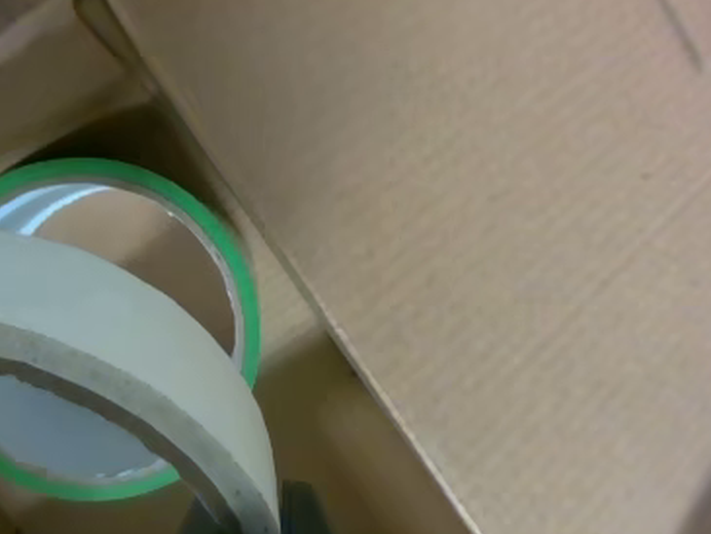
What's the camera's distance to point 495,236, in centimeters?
I'd say 13.2cm.

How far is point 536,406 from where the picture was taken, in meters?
Looks like 0.132m.

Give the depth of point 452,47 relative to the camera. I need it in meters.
That's 0.132m.

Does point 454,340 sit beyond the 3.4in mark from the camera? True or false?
true

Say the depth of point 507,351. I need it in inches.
Close to 5.1in.

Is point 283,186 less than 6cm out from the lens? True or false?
false

